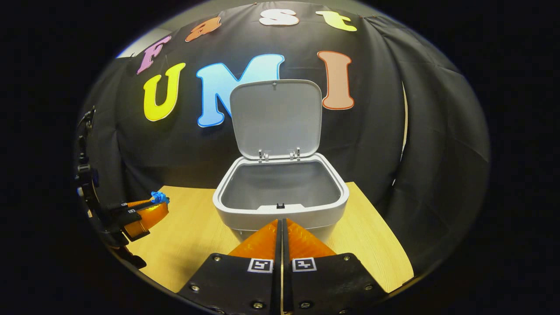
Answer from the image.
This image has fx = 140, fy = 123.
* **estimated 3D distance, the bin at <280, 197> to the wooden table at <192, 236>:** 38.1 cm
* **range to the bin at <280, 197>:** 40.6 cm
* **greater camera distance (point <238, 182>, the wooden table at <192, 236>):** the wooden table at <192, 236>
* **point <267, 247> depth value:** 8.7 cm
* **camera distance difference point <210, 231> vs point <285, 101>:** 13.9 cm
